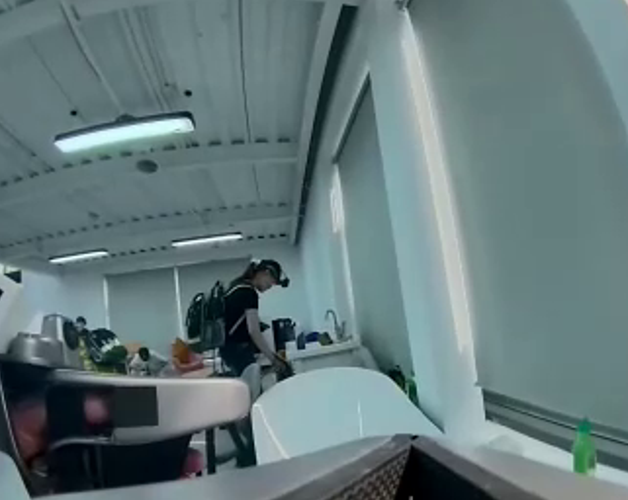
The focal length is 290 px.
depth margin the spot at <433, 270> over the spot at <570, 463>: 53.1 cm
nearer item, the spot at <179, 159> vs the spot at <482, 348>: the spot at <482, 348>
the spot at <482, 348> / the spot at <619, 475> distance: 61.1 cm
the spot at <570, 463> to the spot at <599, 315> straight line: 49.6 cm
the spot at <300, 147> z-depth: 298.1 cm
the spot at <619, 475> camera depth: 33.4 cm
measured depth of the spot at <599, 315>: 43.5 cm
